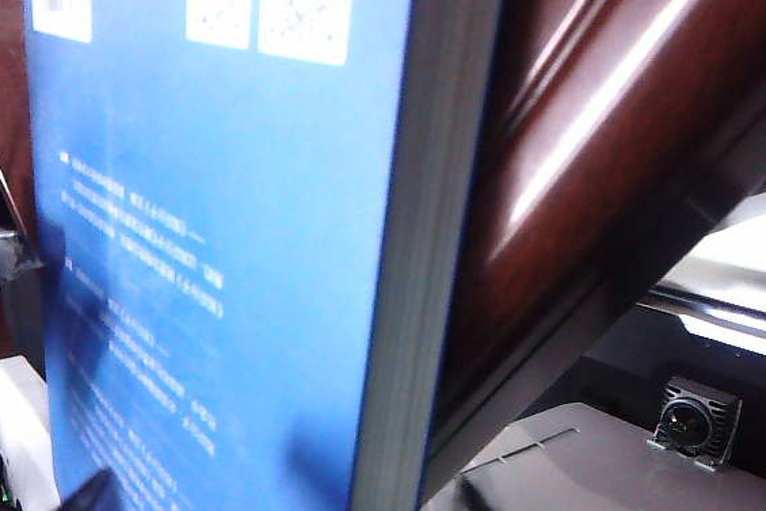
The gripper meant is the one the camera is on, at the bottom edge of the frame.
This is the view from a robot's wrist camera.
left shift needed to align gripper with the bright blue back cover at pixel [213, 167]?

Yes.

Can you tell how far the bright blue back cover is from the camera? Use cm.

12.2

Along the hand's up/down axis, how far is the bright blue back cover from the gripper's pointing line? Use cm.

up 5.1

